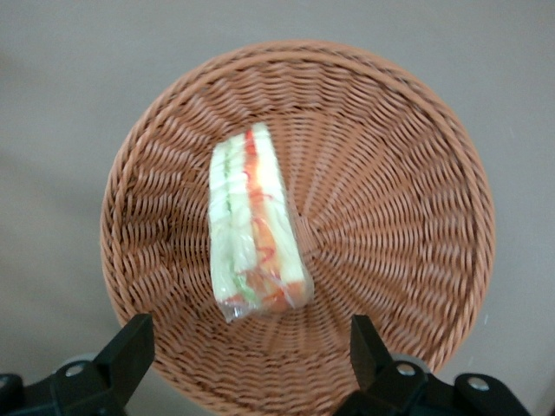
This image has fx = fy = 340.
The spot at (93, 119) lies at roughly 29.1 cm from the camera.
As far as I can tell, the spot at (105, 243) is 24.8 cm from the camera.
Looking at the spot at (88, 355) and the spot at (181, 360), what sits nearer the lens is the spot at (181, 360).
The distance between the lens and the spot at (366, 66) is 23.9 cm.
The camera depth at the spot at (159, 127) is 24.8 cm.
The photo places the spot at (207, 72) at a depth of 23.8 cm.
